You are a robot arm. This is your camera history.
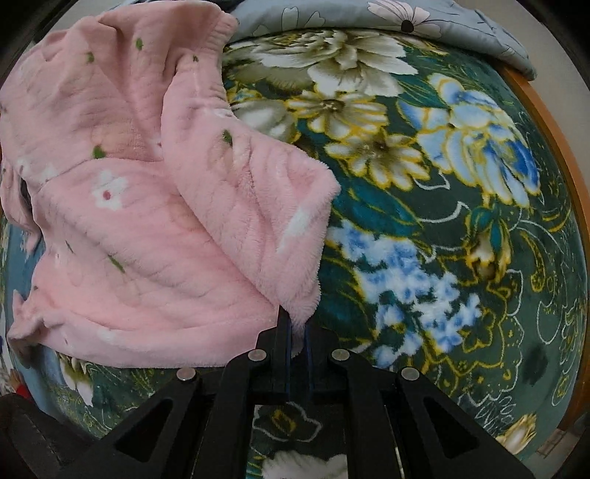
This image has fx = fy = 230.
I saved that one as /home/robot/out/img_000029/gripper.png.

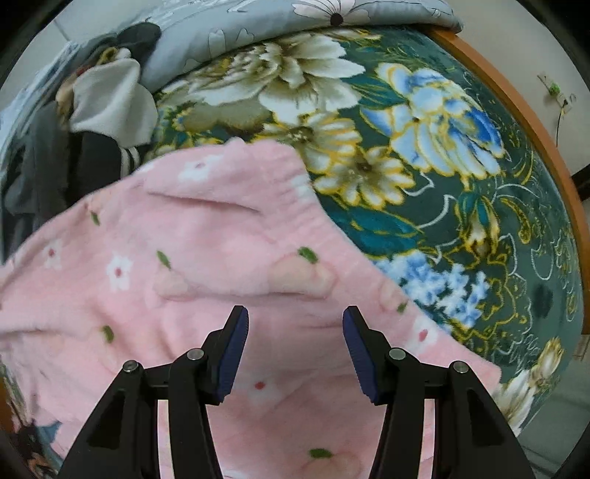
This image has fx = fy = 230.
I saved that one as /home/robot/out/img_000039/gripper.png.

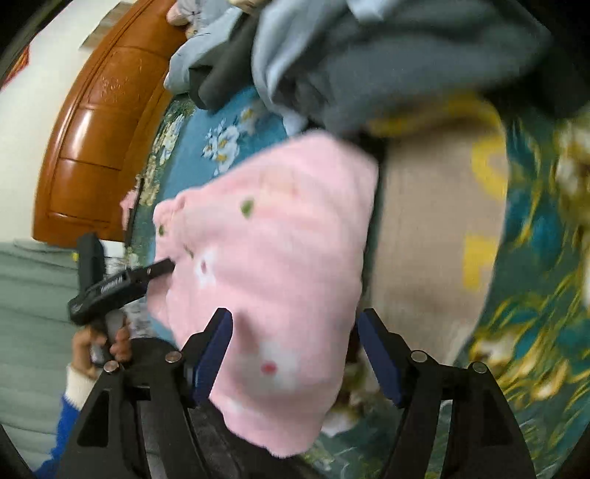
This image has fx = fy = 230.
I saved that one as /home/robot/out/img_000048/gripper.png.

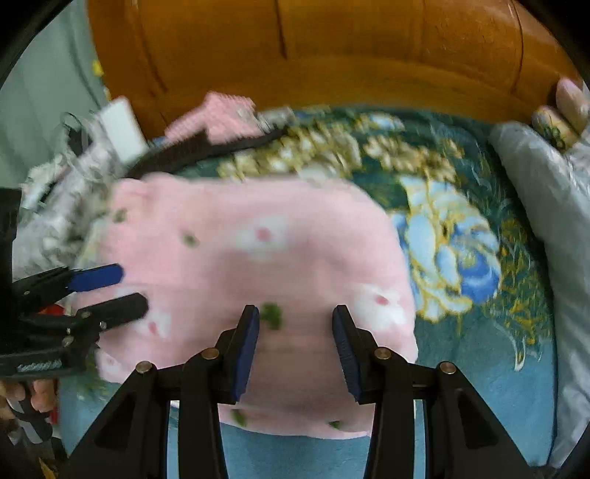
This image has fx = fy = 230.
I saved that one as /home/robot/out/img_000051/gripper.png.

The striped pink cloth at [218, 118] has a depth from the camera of 0.403 m.
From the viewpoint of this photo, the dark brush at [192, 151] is 0.375 m away.
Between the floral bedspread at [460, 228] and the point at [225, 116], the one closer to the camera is the floral bedspread at [460, 228].
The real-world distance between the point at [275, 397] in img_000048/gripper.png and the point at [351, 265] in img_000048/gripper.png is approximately 0.091 m.
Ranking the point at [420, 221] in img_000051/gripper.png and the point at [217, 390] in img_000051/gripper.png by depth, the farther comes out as the point at [420, 221] in img_000051/gripper.png.
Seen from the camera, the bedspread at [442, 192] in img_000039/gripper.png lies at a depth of 0.168 m.
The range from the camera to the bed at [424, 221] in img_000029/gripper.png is 0.149 m.
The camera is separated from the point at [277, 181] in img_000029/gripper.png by 0.127 m.
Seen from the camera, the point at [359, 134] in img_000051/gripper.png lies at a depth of 0.361 m.
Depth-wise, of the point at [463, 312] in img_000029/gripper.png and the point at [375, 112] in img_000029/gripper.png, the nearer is the point at [463, 312] in img_000029/gripper.png.
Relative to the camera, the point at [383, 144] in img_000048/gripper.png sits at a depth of 0.165 m.
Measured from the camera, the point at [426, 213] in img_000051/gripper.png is 0.251 m away.
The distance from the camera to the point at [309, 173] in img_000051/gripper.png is 0.313 m.
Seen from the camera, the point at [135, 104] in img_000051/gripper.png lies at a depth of 0.362 m.
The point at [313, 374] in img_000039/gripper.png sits 0.136 m from the camera.
